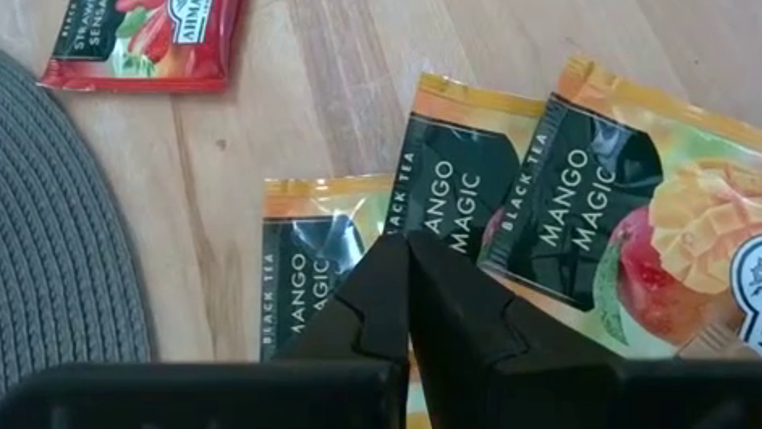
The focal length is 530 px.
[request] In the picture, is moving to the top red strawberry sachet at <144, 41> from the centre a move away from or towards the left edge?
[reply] towards
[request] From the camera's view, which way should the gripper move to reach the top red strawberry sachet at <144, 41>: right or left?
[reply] left
